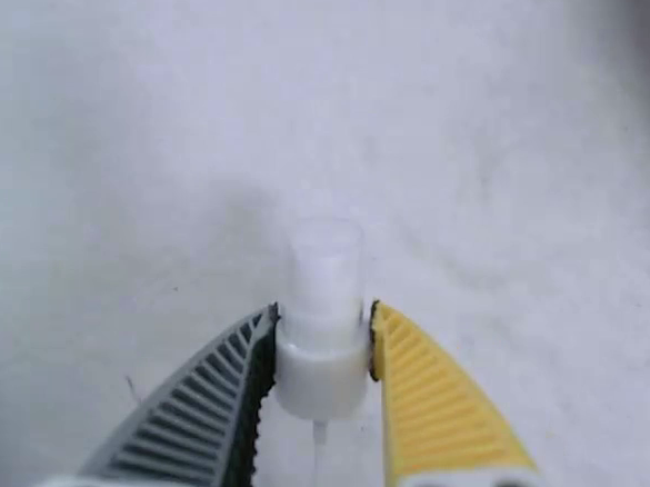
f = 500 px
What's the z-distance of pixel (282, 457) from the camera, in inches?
roughly 7.7 in

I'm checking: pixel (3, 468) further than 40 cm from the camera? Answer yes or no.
no

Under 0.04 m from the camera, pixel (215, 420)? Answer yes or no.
no

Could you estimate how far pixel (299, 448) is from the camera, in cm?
roughly 19.3 cm

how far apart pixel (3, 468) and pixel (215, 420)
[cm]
roughly 20.7 cm

